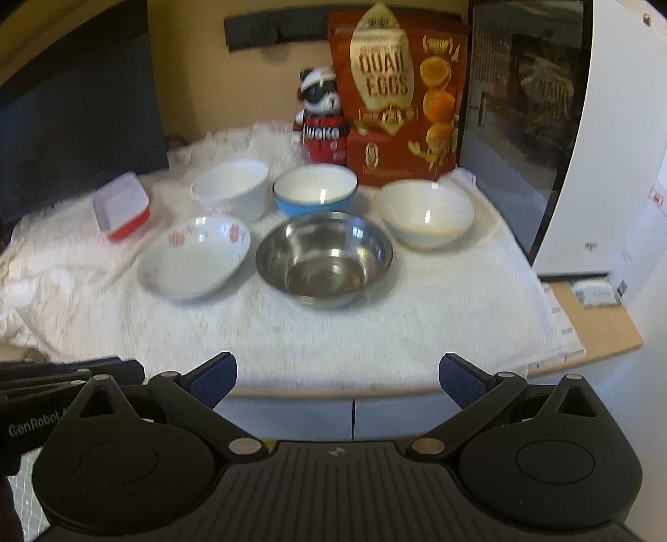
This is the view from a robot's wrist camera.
**Is the point at (450, 516) farther from the camera than the dark door located at (528, 132), or is it the other way around?**
the dark door located at (528, 132)

**Is the point at (332, 16) farther from the camera than the point at (89, 395), or is it the other way around?**
the point at (332, 16)

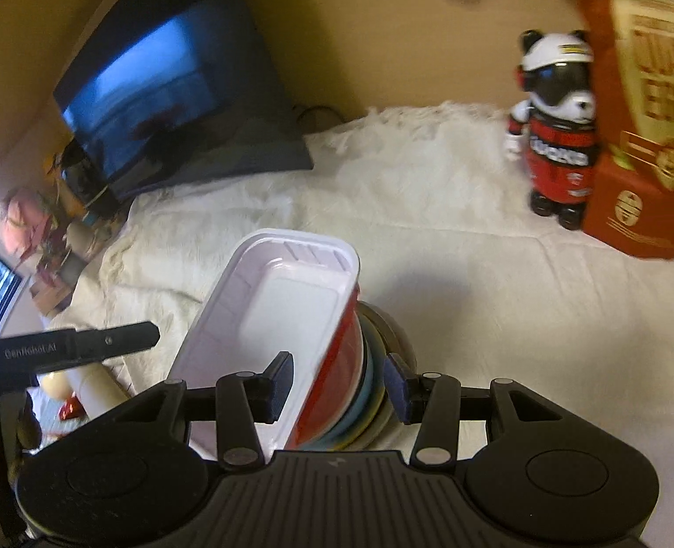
**Is the dark monitor located at (167, 96) farther from the camera than the white rectangular plastic tray located at (286, 303), or is it the other way around?**
the dark monitor

**Is the point at (376, 229) farther from the camera than the point at (491, 370), or is it the other way around?**
the point at (376, 229)

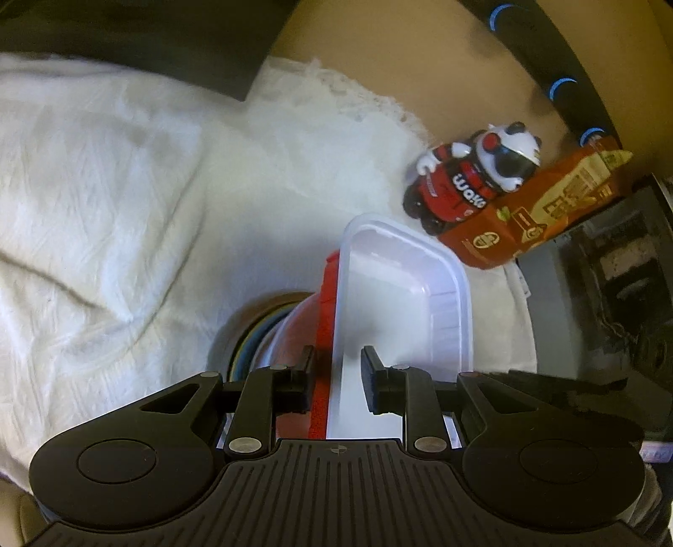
**Is the white cloth located at (105, 189) farther from the camera than the point at (522, 176), or is it the other way around?**
the point at (522, 176)

**Is the point at (390, 338) farther from the camera than the point at (401, 72), or is it the other way around?**
the point at (401, 72)

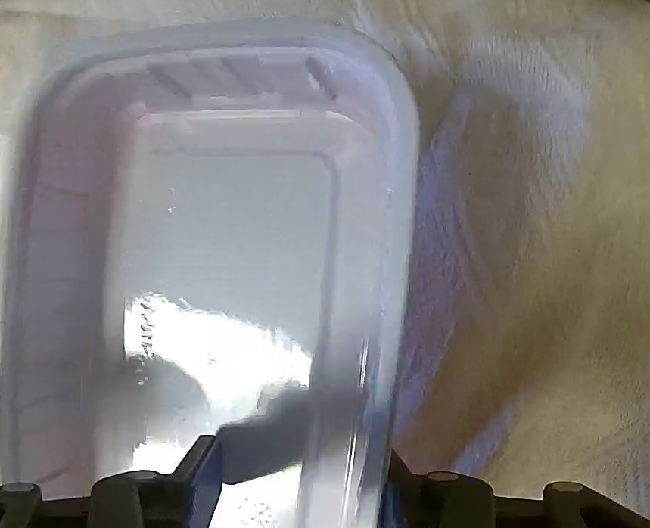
**Is the point at (594, 32) farther from the camera than the point at (212, 357), or is it the other way around?**
the point at (594, 32)

**Is the point at (117, 318) farther from the camera than the white cloth located at (622, 259), or is it the other way around?**
the white cloth located at (622, 259)

